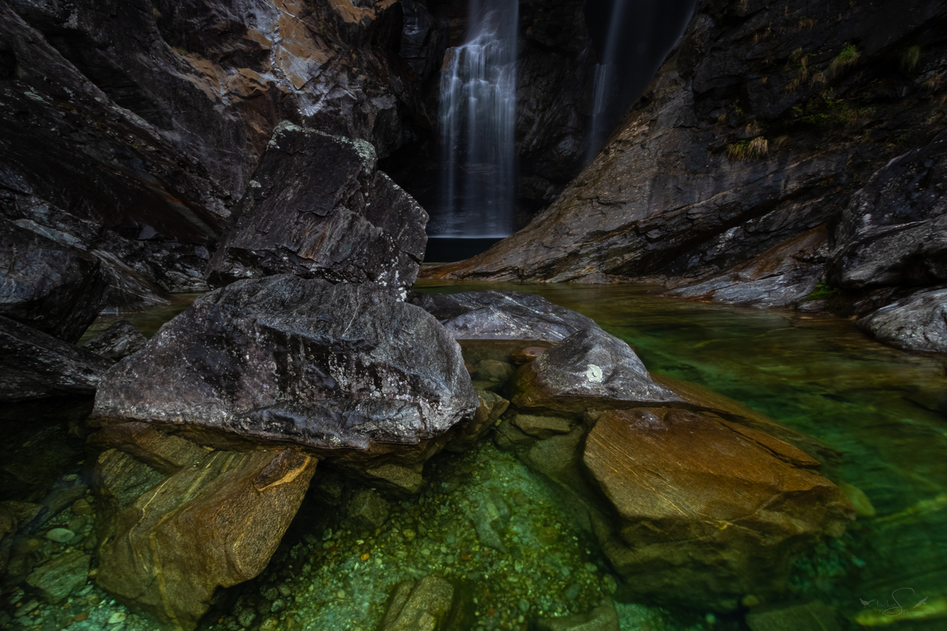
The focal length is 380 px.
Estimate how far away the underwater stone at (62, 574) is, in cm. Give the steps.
Endpoints: (34, 592), (90, 556)
True size ≈ 29.9 cm
Size in pixels = √((90 − 34)² + (592 − 556)²) = 67 px
Distance = focal length × true size ÷ size in pixels = 380 × 29.9 ÷ 67 = 169.6 cm
